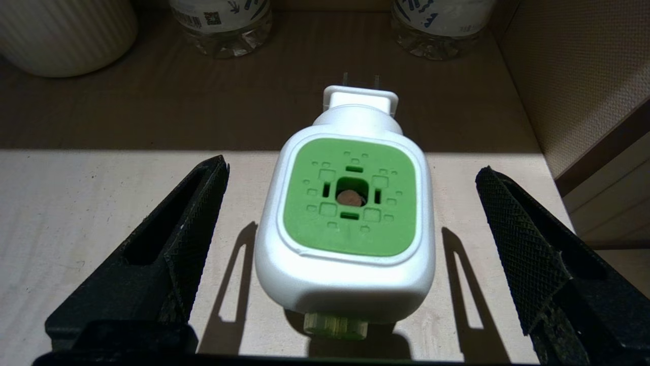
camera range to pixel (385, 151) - 99 millimetres
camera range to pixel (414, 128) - 211 millimetres
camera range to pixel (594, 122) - 162 millimetres
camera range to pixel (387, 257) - 83 millimetres
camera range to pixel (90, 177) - 195 millimetres
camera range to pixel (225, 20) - 218 millimetres
